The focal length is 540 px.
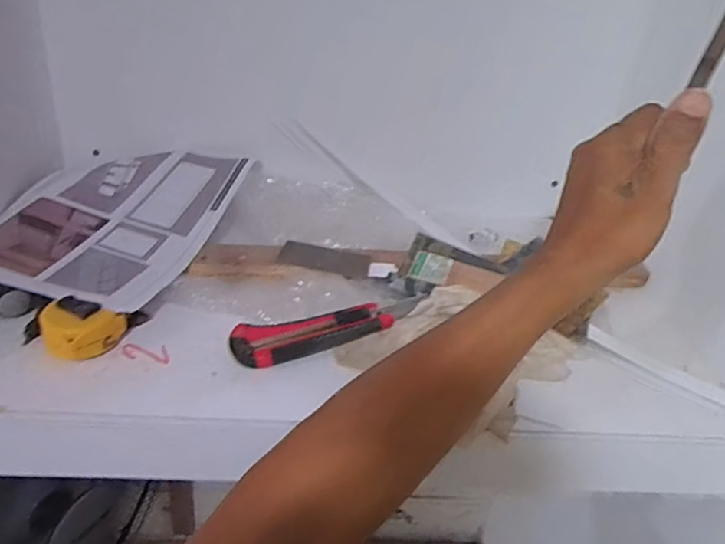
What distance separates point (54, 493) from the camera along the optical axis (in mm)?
694

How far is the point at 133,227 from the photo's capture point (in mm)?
566

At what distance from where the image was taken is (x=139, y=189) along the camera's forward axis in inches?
24.25

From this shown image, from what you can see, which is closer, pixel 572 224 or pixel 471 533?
pixel 572 224

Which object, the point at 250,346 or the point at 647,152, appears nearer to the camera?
the point at 647,152

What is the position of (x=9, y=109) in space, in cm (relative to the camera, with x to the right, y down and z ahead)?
(-36.2, -16.7, 54.3)

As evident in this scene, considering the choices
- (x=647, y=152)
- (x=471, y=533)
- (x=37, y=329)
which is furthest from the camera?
(x=471, y=533)

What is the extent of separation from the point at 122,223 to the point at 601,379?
1.619ft

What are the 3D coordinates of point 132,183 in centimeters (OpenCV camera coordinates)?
(-27.0, -10.4, 62.6)

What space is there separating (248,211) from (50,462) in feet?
1.017

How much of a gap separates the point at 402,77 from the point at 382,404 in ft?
1.636

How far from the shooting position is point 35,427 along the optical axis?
0.398 metres

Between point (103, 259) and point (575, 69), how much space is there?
0.610 meters

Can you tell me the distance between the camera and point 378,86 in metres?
0.714

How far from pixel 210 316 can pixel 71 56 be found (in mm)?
351

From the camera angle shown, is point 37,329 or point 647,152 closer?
point 647,152

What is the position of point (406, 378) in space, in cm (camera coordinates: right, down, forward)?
(2.7, 6.7, 34.6)

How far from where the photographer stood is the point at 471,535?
1193mm

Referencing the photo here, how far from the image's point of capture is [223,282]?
536 millimetres

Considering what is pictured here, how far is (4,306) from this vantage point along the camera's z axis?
468 millimetres

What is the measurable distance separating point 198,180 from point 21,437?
1.106 ft

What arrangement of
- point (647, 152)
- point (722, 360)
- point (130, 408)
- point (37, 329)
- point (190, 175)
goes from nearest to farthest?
1. point (647, 152)
2. point (130, 408)
3. point (37, 329)
4. point (722, 360)
5. point (190, 175)

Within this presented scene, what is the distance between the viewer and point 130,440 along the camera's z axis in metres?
0.412
